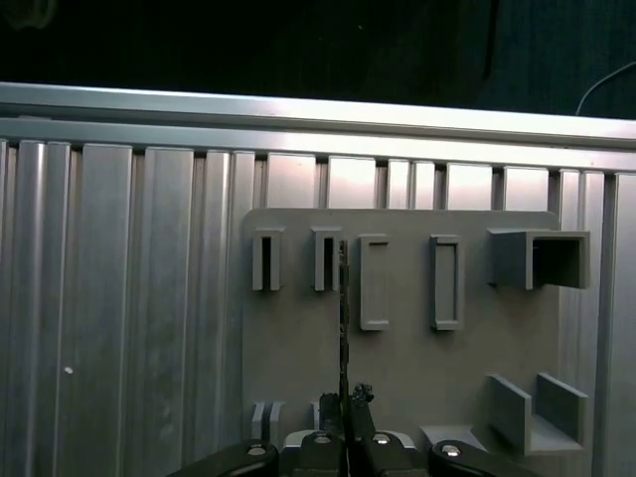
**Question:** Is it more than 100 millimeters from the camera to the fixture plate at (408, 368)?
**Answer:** yes

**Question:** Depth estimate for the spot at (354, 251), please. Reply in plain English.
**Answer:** The spot at (354, 251) is at a depth of 248 millimeters.

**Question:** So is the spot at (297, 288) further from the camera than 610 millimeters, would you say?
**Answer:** no

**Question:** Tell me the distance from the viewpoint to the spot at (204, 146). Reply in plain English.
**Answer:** Looking through the camera, the spot at (204, 146) is about 251 millimeters away.

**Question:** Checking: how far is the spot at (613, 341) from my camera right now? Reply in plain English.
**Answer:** The camera depth at the spot at (613, 341) is 266 millimeters.

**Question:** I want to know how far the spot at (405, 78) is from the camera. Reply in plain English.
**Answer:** In camera coordinates, the spot at (405, 78) has a depth of 1084 millimeters.

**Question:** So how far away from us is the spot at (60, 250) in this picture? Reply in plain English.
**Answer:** The spot at (60, 250) sits 248 millimeters from the camera.

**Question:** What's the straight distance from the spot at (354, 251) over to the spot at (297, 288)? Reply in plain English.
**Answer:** The spot at (354, 251) and the spot at (297, 288) sit about 42 millimeters from each other.

